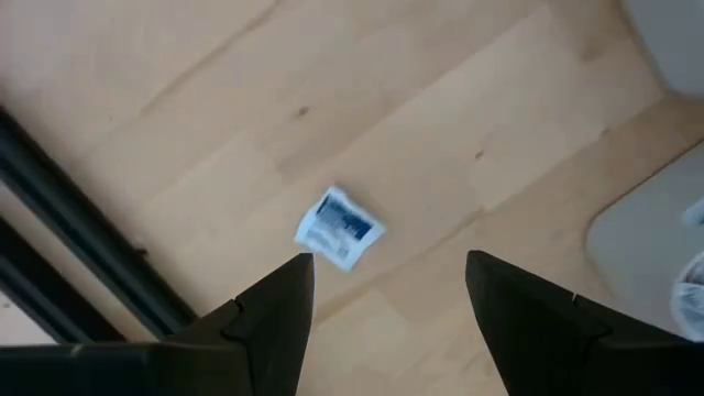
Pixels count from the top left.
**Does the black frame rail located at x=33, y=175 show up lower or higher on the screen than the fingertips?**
higher

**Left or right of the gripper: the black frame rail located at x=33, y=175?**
left

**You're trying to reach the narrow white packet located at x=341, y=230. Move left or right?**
left

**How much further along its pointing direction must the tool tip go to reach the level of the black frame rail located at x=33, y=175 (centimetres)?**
10.9 centimetres

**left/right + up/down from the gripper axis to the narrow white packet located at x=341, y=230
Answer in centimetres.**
2.0 centimetres left and 4.6 centimetres down

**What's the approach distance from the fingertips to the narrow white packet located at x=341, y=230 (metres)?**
0.123 metres

